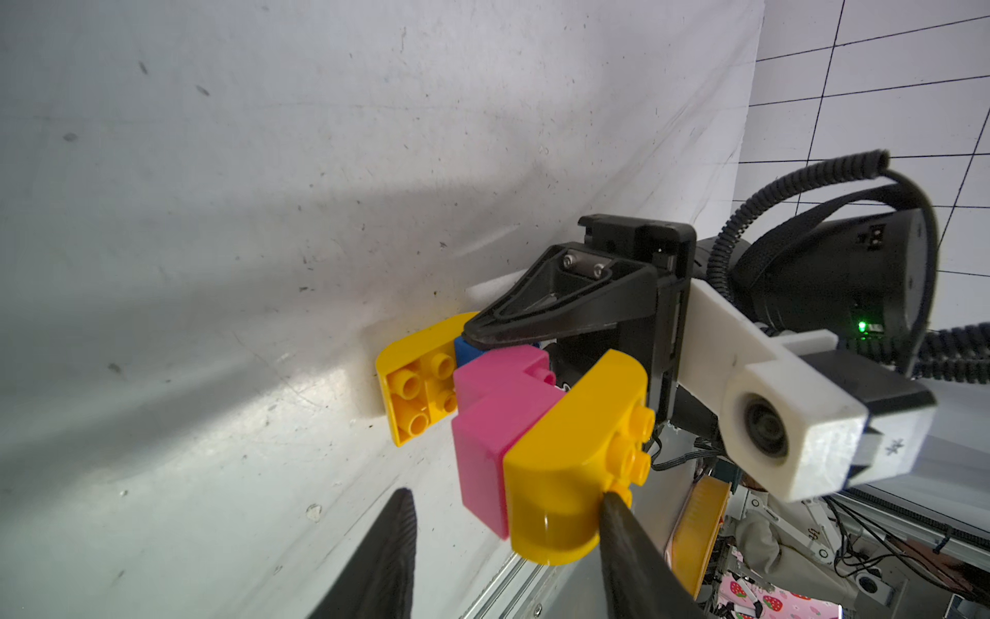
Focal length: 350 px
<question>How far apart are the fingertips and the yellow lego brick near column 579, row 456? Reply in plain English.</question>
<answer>I estimate 1.0 inches.</answer>
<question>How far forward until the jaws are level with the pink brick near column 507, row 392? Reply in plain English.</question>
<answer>1.1 inches or so.</answer>
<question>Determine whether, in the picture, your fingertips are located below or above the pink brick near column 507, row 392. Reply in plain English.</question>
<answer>The fingertips appear below the pink brick near column 507, row 392 in the picture.</answer>
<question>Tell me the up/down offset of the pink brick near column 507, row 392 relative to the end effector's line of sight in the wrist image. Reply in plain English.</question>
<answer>0.6 inches up.</answer>
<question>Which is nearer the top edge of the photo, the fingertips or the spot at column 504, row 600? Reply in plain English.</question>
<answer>The fingertips are nearer the top of the photo than the spot at column 504, row 600.</answer>
